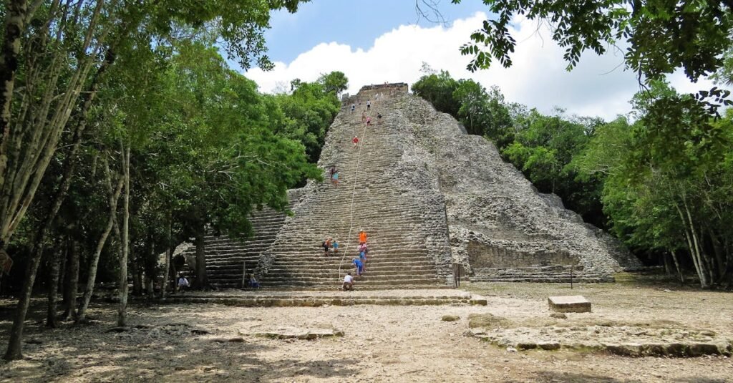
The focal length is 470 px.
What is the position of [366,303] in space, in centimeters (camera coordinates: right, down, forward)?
(-1, 273, 1156)

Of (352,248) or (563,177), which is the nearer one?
(352,248)

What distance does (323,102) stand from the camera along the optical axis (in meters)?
37.9

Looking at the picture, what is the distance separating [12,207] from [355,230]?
44.1 feet

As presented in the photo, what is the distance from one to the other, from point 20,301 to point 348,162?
65.3 ft

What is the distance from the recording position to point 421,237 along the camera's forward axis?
16.4 m

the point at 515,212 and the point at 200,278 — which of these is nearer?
the point at 200,278

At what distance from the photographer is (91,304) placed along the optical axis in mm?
13086

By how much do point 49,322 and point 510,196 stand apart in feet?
69.0

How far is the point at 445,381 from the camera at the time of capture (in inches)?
174

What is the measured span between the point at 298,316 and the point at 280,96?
94.7 feet

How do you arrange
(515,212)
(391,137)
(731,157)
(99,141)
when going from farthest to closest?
1. (391,137)
2. (515,212)
3. (731,157)
4. (99,141)

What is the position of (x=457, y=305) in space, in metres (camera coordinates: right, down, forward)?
(2.08, 2.61, 10.87)

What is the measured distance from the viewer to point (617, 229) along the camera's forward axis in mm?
22953

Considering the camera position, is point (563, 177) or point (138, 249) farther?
point (563, 177)

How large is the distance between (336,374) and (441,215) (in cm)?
1353

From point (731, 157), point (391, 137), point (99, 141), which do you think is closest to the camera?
point (99, 141)

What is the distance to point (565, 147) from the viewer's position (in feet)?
112

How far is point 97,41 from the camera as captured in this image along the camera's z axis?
5801mm

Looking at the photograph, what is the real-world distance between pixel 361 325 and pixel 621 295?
865 cm

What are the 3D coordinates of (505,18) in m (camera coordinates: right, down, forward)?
(1.35, -1.67, 4.58)

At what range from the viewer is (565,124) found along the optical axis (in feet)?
117

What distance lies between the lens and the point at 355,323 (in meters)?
8.46
